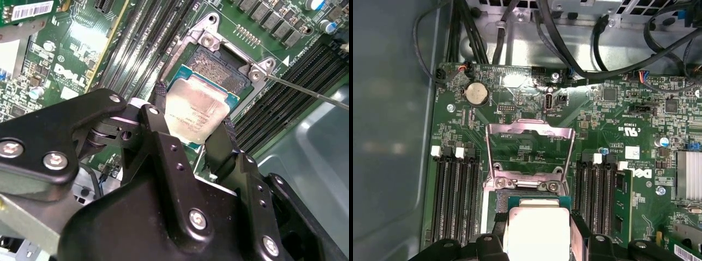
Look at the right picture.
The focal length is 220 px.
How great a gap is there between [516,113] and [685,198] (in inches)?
6.51

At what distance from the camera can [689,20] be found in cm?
15.9

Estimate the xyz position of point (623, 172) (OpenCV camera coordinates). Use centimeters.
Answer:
(7.8, 3.2, 17.3)

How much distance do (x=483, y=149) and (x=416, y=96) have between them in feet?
0.23

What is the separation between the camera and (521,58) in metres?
0.22

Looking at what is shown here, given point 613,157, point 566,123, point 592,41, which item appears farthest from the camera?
point 592,41

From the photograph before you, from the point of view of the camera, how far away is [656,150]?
7.73 inches

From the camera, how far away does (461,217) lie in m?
0.19

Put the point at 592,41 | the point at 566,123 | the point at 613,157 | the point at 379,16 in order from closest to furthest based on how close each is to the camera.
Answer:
1. the point at 379,16
2. the point at 613,157
3. the point at 566,123
4. the point at 592,41

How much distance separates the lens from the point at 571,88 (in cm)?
20.1

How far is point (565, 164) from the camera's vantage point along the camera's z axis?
0.620ft

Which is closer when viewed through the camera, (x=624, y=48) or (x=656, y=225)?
(x=656, y=225)

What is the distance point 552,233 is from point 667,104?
0.517 ft

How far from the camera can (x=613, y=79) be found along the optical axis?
202 millimetres

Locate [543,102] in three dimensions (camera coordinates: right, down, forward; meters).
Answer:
(0.016, -0.027, 0.198)

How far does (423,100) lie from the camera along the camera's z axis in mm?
187

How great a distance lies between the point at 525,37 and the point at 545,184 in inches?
5.79

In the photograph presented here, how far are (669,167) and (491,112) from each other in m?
0.17

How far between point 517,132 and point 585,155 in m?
0.06

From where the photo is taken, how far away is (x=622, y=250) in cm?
10.5

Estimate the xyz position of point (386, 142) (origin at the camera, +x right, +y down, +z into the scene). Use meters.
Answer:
(-0.092, 0.007, 0.140)

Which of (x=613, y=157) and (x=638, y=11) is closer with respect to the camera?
(x=613, y=157)

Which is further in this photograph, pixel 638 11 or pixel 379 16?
pixel 638 11
